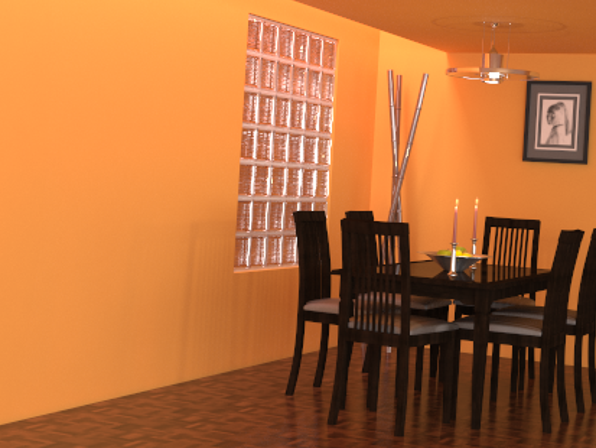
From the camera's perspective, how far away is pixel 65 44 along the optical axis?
15.7ft

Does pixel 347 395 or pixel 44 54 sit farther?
pixel 347 395

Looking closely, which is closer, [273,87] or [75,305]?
[75,305]

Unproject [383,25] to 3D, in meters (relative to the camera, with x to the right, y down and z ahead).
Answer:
(0.42, -0.98, 6.26)

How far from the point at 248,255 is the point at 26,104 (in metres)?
1.93

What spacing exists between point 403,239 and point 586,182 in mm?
2563

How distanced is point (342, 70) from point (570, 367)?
2048 mm

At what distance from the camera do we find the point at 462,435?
16.2 ft

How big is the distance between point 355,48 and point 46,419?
10.8 feet

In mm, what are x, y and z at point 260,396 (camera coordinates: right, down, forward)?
(-162, 736, 5519)

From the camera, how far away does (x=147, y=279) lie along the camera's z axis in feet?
17.8

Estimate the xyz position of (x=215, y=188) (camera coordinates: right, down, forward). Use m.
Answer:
(-0.38, -0.16, 5.91)

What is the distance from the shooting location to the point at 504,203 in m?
7.27

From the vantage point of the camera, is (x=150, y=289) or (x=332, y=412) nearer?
(x=332, y=412)

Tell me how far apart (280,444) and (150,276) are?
1.18 metres

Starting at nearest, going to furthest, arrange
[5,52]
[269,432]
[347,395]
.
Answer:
[5,52] < [269,432] < [347,395]

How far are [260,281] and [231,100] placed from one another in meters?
0.96

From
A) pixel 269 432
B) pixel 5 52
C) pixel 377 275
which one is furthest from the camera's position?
pixel 377 275

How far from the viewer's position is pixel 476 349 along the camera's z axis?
5.07 meters

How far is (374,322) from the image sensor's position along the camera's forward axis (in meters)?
4.94

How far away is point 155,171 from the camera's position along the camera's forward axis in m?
5.42

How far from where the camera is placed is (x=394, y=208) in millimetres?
7217

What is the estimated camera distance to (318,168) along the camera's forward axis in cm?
694
